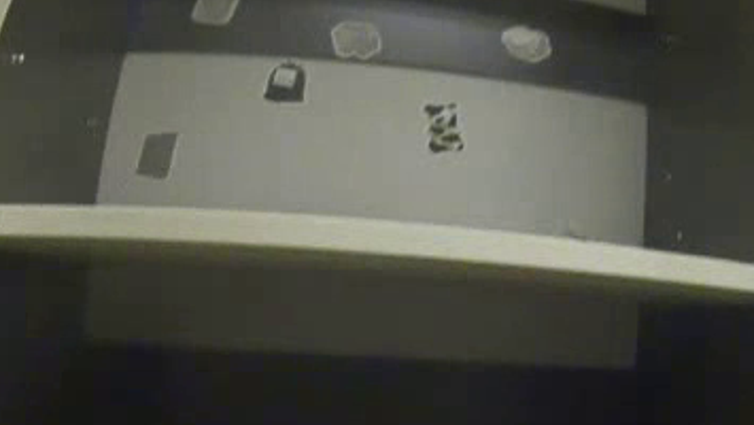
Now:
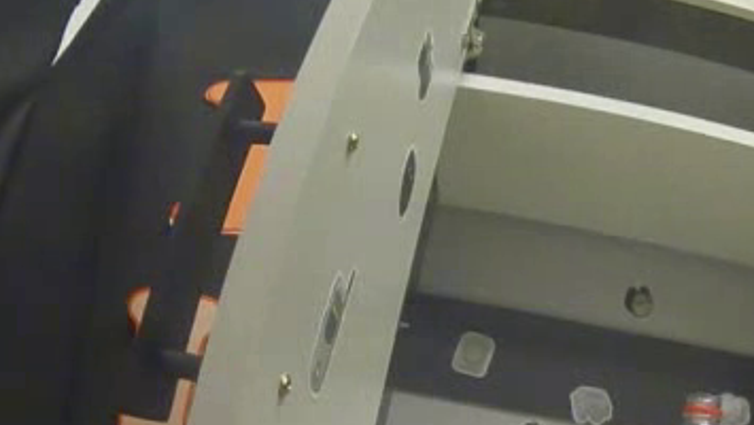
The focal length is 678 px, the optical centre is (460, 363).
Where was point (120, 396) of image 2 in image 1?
out of view
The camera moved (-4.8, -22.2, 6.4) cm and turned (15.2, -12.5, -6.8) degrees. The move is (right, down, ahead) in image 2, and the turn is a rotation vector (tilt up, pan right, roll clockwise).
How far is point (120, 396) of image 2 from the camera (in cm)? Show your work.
In image 1: out of view, so can't triangulate
Depth ≈ 90.9 cm
